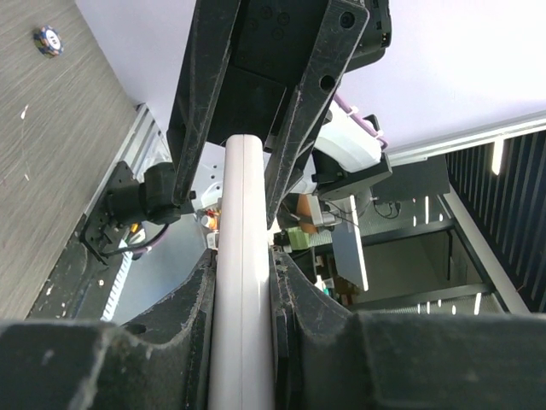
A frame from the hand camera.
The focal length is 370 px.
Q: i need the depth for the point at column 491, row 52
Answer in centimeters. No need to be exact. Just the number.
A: 76
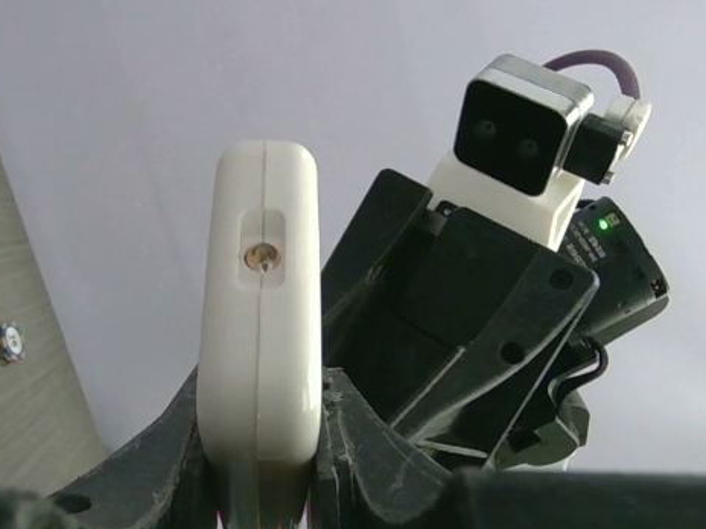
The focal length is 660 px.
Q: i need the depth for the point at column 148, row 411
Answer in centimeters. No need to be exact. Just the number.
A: 82
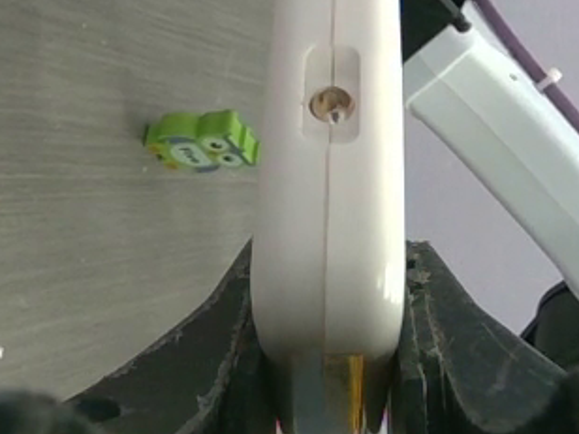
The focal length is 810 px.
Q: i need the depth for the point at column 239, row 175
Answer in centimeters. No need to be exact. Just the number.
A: 71
